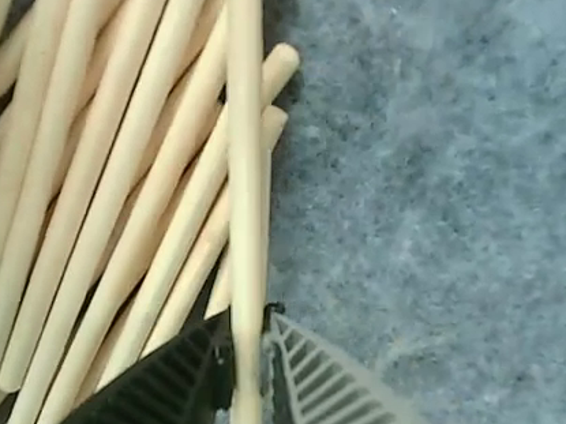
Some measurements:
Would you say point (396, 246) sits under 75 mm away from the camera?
no
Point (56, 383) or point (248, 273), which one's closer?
point (248, 273)
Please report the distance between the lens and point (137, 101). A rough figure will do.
115 mm
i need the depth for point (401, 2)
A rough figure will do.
112 mm
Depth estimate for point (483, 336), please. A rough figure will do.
134 mm
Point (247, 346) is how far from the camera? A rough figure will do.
121 mm
